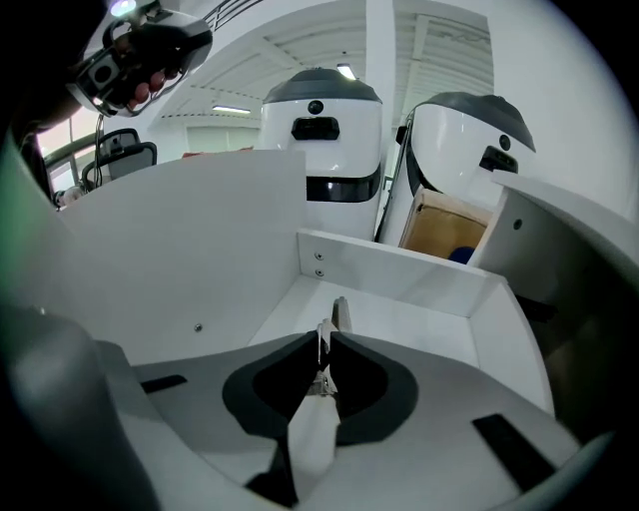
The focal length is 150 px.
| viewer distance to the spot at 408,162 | 526 millimetres |
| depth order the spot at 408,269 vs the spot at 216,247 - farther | the spot at 408,269 |
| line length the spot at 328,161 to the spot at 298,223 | 440 millimetres |
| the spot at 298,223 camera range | 212 millimetres |
